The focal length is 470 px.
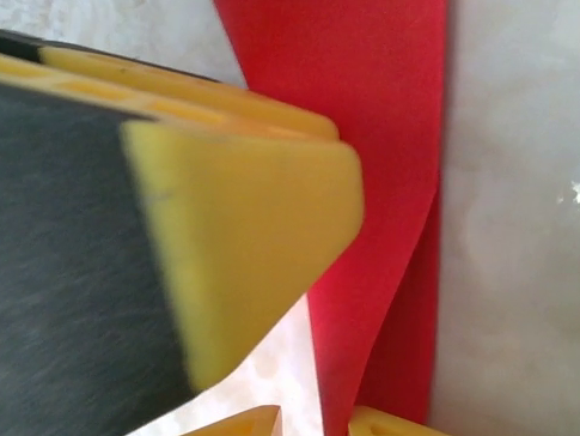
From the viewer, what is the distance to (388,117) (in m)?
0.093

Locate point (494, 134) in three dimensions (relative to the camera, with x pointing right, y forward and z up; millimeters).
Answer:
(35, 79, 14)

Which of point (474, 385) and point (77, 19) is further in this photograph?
point (77, 19)

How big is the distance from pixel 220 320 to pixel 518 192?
52 mm

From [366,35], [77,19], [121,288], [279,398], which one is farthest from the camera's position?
[77,19]

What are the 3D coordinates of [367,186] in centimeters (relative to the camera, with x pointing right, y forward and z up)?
(1.6, 9.5, 0.6)

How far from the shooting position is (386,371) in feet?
0.307

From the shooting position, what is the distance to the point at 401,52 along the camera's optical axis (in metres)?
0.090

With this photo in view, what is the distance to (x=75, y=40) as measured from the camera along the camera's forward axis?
0.248 metres

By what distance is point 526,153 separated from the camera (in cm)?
7.5

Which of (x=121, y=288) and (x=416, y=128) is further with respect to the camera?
(x=416, y=128)

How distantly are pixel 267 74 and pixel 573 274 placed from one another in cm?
8.0

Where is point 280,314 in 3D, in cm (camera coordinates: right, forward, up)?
(-0.1, 6.7, -1.4)

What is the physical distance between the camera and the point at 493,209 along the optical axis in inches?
3.13

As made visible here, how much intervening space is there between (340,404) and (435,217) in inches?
1.64

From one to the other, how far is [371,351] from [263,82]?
0.224 ft

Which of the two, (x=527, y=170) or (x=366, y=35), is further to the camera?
(x=366, y=35)

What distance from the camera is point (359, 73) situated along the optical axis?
97 mm

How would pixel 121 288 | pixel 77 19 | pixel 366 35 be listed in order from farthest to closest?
pixel 77 19, pixel 366 35, pixel 121 288

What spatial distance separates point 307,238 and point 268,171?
14mm

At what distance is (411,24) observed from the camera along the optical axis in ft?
0.290

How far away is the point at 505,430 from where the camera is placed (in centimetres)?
7.7
